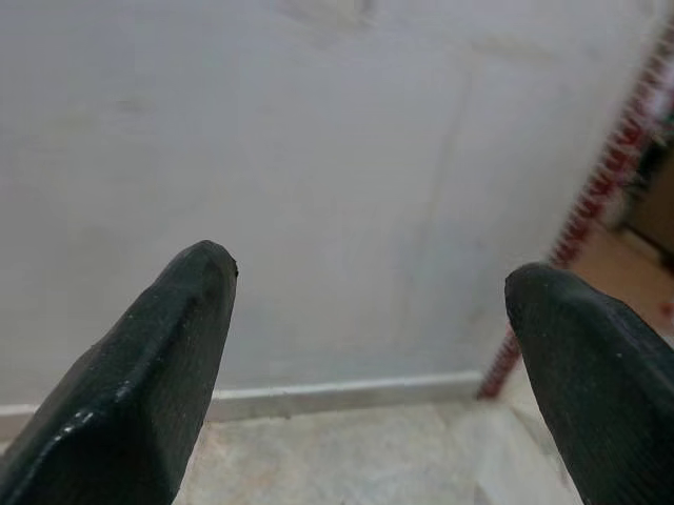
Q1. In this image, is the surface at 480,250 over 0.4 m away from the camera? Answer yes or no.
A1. yes

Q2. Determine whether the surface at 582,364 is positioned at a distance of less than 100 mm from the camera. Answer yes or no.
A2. yes

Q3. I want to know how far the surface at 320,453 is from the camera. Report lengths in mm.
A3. about 919 mm

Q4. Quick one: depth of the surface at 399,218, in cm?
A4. about 78.1 cm

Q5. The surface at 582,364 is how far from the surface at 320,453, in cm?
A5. about 95.2 cm

